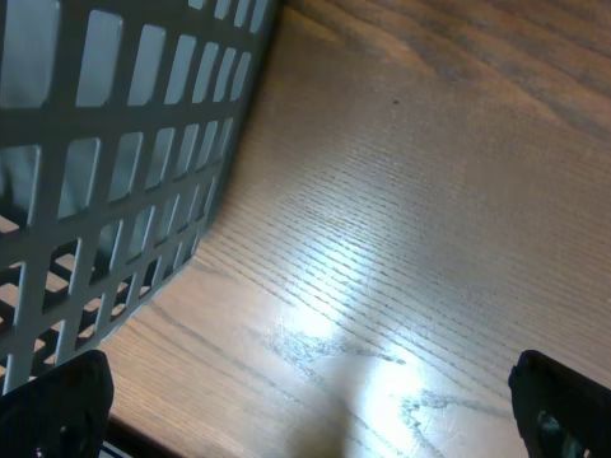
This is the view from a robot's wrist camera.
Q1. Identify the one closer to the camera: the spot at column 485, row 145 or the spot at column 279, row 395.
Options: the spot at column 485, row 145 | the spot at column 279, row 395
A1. the spot at column 485, row 145

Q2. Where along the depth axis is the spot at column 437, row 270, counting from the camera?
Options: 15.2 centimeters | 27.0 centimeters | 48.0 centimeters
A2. 27.0 centimeters

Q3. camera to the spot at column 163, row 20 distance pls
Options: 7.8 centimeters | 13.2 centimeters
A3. 13.2 centimeters

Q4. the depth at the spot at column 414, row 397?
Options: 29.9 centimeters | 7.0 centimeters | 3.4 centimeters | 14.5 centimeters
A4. 29.9 centimeters

